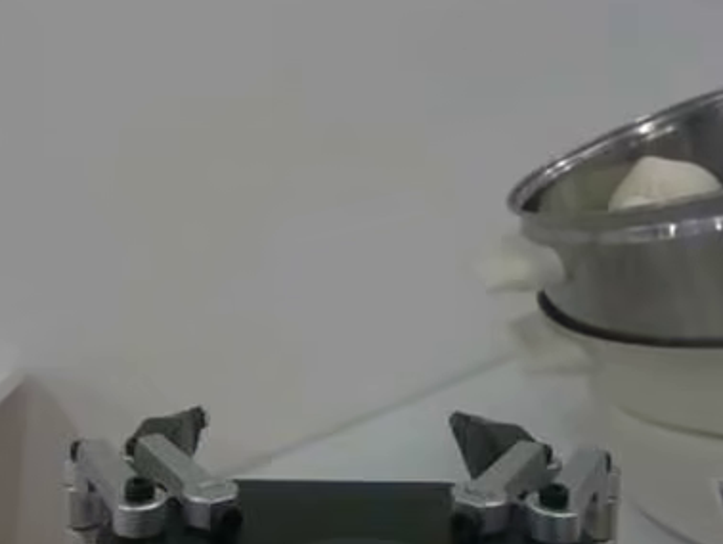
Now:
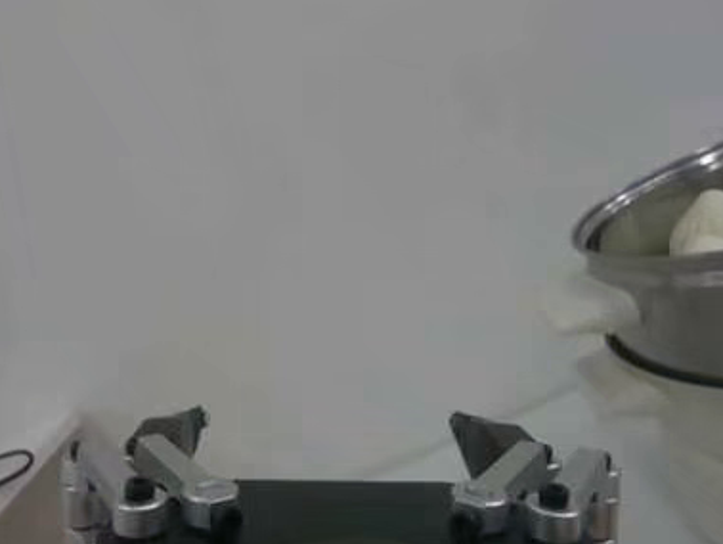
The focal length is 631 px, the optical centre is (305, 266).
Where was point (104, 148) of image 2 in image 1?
[48, 101]
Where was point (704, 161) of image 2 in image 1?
[642, 130]
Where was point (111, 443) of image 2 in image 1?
[54, 404]
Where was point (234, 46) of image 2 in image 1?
[184, 1]
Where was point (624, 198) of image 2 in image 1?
[564, 164]
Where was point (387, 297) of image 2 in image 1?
[335, 262]
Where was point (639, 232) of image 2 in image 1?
[578, 198]
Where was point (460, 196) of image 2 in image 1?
[410, 162]
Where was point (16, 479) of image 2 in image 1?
out of view
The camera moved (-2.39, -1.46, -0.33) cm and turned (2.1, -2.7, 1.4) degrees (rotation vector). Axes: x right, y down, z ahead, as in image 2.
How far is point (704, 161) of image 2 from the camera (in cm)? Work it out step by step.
Same point in image 1: (642, 130)
Lens distortion: small
With the camera's turn undone = (642, 130) rotated by (-2.1, 2.7, -1.4) degrees = (675, 142)
Shift in x = 675 - 704 = -29 px
Pixels from centre = 675 - 305 = 370 px
Depth = (focal length * move right - pixels from centre * move ahead) / shift = (631 * (-2.39) - 370 * (-0.33)) / (-29) = (-1508.09 - (-122.1)) / (-29) = -1385.99 / (-29) = 47.8 cm
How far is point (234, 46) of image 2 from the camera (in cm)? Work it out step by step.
Same point in image 1: (184, 1)
Lens distortion: small
With the camera's turn undone = (184, 1) rotated by (-2.1, 2.7, -1.4) degrees = (210, 32)
Shift in x = 210 - 234 = -24 px
Pixels from centre = 210 - 305 = -95 px
Depth = (focal length * move right - pixels from centre * move ahead) / shift = (631 * (-2.39) - (-95) * (-0.33)) / (-24) = (-1508.09 - 31.35) / (-24) = -1539.44 / (-24) = 64.1 cm
